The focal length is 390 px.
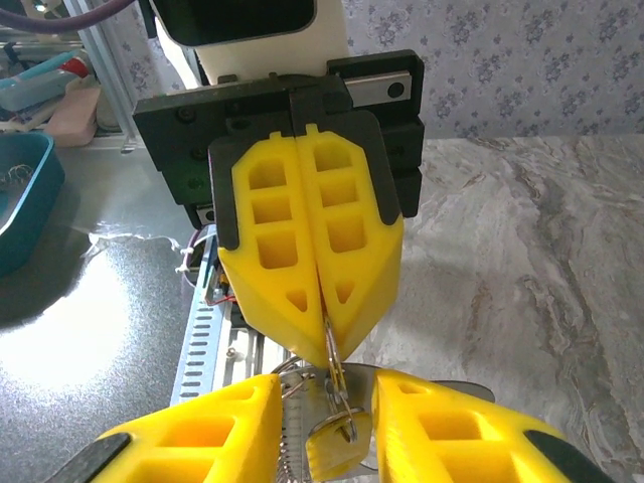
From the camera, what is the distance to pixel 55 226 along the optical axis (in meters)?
0.543

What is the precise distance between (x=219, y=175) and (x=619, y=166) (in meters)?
0.722

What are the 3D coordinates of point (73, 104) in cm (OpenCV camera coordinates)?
(-46.7, -25.8, 72.8)

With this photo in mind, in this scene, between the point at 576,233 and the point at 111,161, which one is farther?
the point at 111,161

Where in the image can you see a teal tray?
[20, 192]

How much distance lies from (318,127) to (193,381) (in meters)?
0.353

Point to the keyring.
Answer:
(331, 346)

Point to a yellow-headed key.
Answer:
[329, 451]

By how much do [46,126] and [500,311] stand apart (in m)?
0.777

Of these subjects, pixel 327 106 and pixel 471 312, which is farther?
pixel 471 312

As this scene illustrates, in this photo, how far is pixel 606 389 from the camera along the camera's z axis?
0.384 m

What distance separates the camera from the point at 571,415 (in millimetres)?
369

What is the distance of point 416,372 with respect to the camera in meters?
0.400

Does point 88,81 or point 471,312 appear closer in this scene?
point 471,312

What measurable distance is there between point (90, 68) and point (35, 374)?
68.9 cm

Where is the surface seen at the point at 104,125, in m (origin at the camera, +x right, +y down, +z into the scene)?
(-0.401, -0.214, 0.713)

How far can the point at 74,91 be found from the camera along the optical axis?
0.762 meters

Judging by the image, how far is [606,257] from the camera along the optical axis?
1.629ft

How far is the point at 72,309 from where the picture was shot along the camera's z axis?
455 mm

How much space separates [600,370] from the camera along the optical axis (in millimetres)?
398
